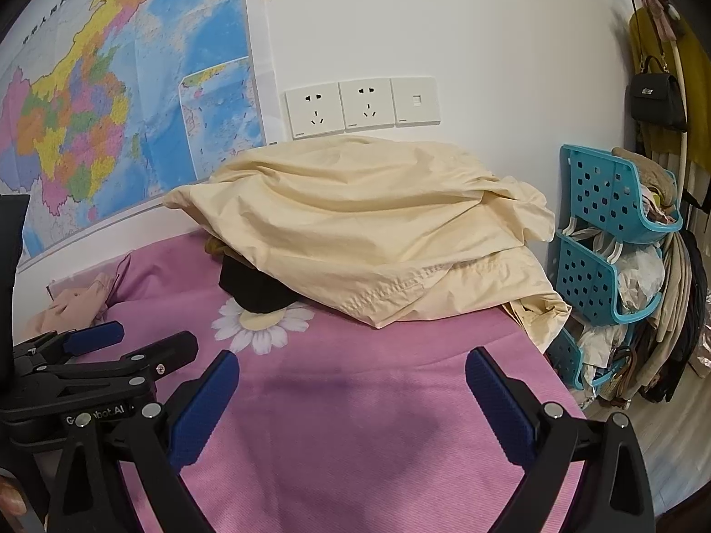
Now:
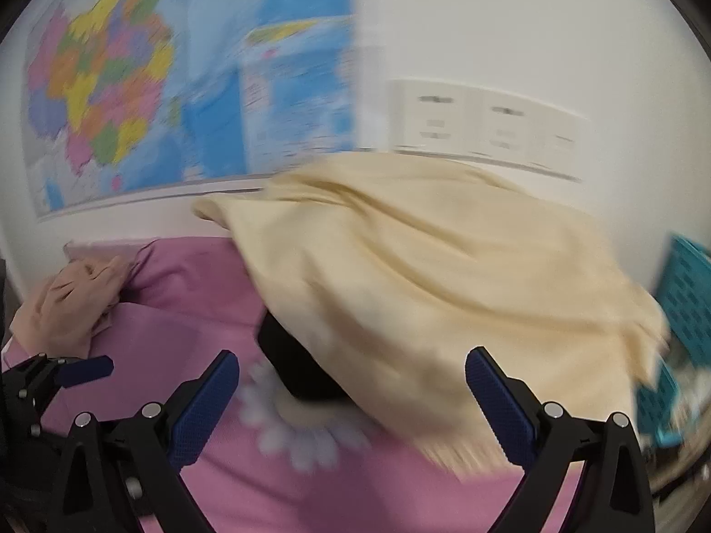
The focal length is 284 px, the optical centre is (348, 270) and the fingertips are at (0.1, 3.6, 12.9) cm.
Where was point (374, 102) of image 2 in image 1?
[272, 111]
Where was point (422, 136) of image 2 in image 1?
[307, 124]
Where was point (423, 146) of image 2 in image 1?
[308, 131]
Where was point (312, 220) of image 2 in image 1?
[240, 184]
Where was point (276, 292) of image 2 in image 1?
[223, 227]
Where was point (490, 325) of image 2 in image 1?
[362, 214]
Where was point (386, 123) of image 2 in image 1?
[282, 123]
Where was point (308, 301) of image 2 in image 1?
[243, 226]
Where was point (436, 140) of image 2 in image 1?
[317, 124]
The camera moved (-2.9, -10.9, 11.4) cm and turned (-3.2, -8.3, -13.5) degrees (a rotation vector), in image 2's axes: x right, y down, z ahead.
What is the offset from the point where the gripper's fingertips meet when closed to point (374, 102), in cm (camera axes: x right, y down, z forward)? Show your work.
In image 1: (272, 111)
Lens distortion: too large to triangulate
Estimated depth: about 27.6 cm
Right of the camera: about 2.9 cm
Down from the camera: about -18.8 cm
Offset = (right, down, depth) - fingertips = (2.9, -18.8, 27.6) - (0.1, 3.6, 12.9) = (2.8, -22.4, 14.7) cm
Between the fingers? no
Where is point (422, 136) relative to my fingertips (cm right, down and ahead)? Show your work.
In image 1: (307, 124)
Lens distortion: too large to triangulate
Estimated depth: about 29.1 cm
Right of the camera: about 8.5 cm
Down from the camera: about -15.4 cm
Offset = (right, down, depth) - fingertips = (8.5, -15.4, 29.1) - (0.1, 3.6, 12.9) = (8.4, -19.0, 16.2) cm
Between the fingers? no
